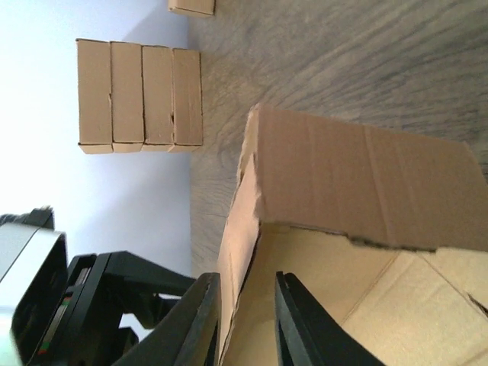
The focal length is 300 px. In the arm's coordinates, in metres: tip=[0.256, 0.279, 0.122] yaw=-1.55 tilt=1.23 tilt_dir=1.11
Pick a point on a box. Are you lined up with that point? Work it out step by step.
Box: at (346, 206)
Going straight down, the gripper lands at: (459, 260)
Offset right in the picture ≈ 0.015 m (as if seen from straight overhead; perspective puts the point's pixel left of the landing spot)
Offset up in the picture ≈ 0.028 m
Picture right, in the arm's axes = (cos(yaw), sin(yaw)) = (cos(-1.55), sin(-1.55)) = (0.021, -1.000)
Picture up, in the arm's axes = (-sin(yaw), cos(yaw)) = (1.000, 0.021)
Move = offset right · picture right + offset up · picture up = 0.015 · (0.021, -1.000) + 0.028 · (1.000, 0.021) = (0.028, -0.014) m
New position = tip + move = (0.256, 0.279) + (0.028, -0.014) = (0.284, 0.265) m
Distance to move = √(0.028² + (-0.014)²) = 0.031 m
Lined up (within 0.02 m)? 0.031 ≥ 0.02, so no
